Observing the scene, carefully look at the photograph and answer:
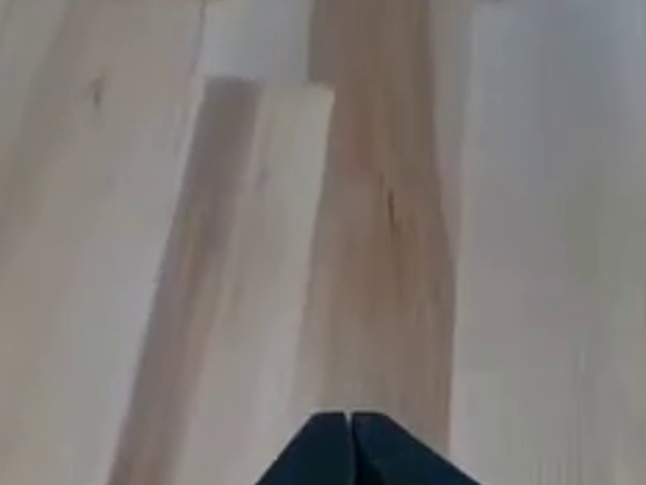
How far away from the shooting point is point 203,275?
27.1 cm

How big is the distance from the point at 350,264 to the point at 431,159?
0.048m

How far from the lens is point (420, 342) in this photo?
0.854ft

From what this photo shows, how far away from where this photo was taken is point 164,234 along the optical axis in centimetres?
27.9

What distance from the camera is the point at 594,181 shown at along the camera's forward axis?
29.3cm

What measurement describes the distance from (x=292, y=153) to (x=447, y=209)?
0.054 m

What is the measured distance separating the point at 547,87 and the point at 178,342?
0.154 m

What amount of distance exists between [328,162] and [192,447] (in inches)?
4.14

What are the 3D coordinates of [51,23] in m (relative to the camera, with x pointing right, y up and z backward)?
(-0.100, 0.080, -0.329)

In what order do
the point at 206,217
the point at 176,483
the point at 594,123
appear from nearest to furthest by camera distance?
1. the point at 176,483
2. the point at 206,217
3. the point at 594,123

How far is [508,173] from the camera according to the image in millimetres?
294

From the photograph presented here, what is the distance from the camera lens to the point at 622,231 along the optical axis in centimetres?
28.2

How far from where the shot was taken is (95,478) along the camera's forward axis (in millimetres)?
235

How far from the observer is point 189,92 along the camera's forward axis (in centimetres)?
31.1

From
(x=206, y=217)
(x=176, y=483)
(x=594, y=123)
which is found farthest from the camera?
(x=594, y=123)

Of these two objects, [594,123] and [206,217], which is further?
[594,123]

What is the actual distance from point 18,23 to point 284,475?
0.287m

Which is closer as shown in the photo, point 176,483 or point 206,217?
point 176,483

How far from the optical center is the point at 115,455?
23.9 centimetres

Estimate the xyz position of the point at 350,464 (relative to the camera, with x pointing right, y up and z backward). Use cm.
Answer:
(0.3, -2.2, -8.8)

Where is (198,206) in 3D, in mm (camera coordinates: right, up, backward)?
(-40, 11, -285)

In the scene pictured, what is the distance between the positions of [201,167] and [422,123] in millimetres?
75
